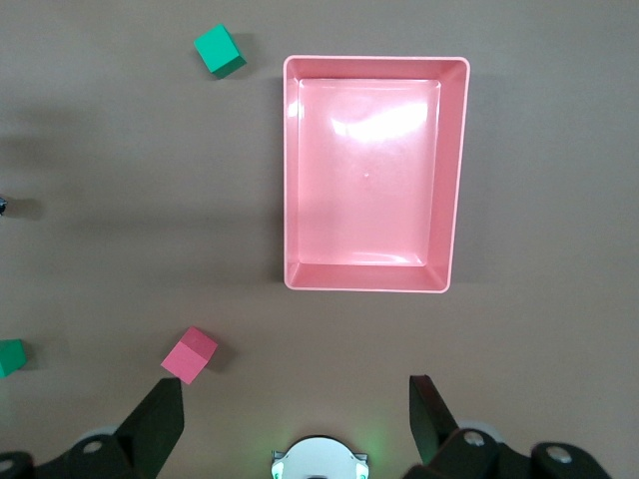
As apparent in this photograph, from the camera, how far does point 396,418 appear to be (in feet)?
2.39

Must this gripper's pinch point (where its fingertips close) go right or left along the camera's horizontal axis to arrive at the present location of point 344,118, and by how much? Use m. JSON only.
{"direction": "right", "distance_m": 0.047}

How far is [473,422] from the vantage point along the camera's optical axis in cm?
72.5

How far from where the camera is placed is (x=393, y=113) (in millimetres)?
601

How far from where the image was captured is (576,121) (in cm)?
59.2

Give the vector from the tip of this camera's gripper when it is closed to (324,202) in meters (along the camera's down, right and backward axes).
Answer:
(-0.124, 0.016, -0.476)

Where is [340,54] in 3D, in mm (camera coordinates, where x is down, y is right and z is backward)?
(-284, 29, -584)

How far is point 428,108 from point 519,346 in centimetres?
44.5

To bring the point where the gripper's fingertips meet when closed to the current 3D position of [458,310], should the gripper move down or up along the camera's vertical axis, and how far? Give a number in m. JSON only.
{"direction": "down", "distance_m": 0.062}

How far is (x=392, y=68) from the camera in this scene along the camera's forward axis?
540 millimetres

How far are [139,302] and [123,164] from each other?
0.808ft

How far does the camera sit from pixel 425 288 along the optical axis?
0.57 metres

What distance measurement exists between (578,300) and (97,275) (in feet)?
2.77

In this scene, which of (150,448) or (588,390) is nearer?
(150,448)

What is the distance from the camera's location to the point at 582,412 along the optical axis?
71.0 centimetres

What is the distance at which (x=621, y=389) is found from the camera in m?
0.70

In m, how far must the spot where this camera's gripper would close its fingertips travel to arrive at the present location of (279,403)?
0.62

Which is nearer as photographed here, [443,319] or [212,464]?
[443,319]

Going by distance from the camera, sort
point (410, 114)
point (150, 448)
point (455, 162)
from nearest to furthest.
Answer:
point (150, 448), point (455, 162), point (410, 114)

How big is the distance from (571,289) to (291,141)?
1.749ft

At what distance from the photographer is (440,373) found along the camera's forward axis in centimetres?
70.3

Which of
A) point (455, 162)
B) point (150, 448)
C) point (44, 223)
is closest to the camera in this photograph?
point (150, 448)

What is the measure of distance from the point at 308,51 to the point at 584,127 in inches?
17.44

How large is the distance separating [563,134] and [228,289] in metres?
0.60

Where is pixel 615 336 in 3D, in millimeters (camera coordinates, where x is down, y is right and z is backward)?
(168, 516, -672)

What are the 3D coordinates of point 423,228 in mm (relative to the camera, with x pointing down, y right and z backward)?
(-22, 169, -642)

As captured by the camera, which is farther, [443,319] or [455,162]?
[443,319]
